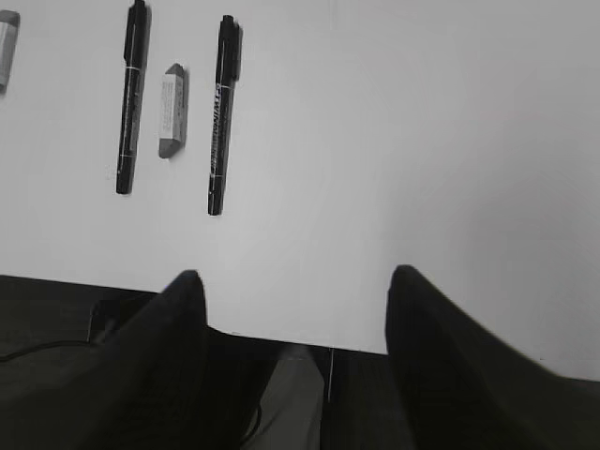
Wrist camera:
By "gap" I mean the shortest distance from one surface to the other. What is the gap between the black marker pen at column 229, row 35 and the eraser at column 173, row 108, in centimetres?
2
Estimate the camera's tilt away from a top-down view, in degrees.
8
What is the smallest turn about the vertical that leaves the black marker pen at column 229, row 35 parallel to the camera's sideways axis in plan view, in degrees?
86
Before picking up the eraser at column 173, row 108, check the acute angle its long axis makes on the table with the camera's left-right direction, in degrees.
86
